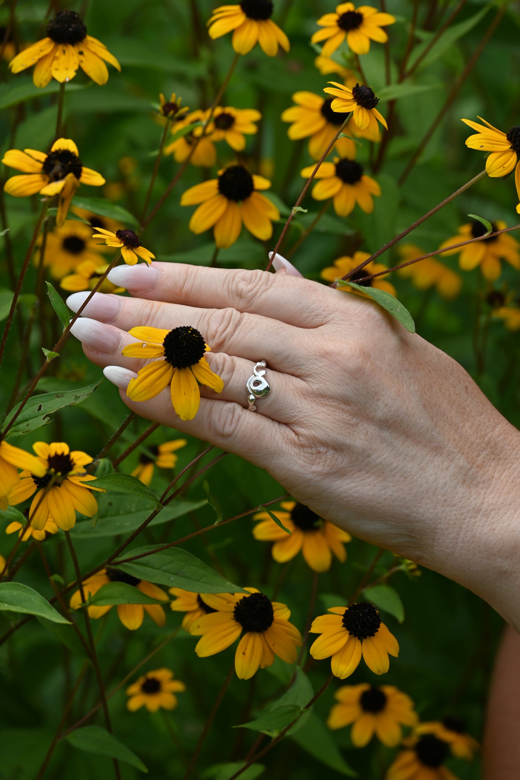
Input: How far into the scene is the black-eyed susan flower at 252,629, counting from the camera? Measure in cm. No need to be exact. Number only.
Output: 39
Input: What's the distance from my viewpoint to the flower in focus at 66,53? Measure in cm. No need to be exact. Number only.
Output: 44
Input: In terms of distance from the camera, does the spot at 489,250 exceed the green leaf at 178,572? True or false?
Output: true
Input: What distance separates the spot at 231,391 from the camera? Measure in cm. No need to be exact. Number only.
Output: 39
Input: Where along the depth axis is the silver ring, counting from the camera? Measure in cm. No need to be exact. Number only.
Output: 39
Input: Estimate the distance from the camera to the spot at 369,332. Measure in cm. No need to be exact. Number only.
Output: 41
